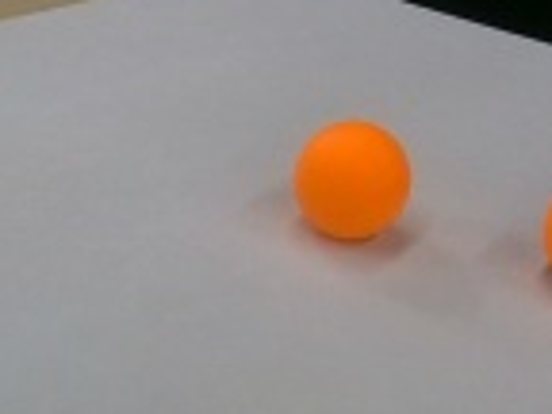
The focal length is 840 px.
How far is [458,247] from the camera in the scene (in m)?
0.30

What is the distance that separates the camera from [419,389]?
22.8 cm

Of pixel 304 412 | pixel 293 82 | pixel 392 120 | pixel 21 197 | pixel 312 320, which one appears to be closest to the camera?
pixel 304 412

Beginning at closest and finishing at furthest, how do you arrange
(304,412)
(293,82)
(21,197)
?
(304,412) → (21,197) → (293,82)

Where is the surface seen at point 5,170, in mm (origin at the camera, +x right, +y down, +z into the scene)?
(-101, -13, 312)

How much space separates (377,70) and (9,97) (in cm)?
18.8

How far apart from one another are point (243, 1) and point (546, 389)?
0.35 meters

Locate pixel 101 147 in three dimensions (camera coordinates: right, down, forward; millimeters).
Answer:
(-70, -23, 337)

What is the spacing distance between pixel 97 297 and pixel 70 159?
9.2 cm

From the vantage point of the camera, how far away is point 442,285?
0.28 metres

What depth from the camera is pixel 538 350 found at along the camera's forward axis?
0.25m

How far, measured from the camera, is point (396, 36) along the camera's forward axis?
0.50m

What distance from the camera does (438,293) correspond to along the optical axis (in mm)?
270

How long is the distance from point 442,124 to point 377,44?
0.11 metres

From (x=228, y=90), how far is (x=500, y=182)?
13.5 centimetres

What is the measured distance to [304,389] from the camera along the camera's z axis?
223 mm

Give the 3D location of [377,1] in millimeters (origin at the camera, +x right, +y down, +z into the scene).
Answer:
(65, -130, 554)

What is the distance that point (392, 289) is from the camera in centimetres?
27.0

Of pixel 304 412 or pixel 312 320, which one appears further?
pixel 312 320

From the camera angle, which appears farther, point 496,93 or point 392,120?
point 496,93

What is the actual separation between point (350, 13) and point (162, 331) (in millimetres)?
335

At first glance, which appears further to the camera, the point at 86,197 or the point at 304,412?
the point at 86,197

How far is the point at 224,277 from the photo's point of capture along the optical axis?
266 millimetres
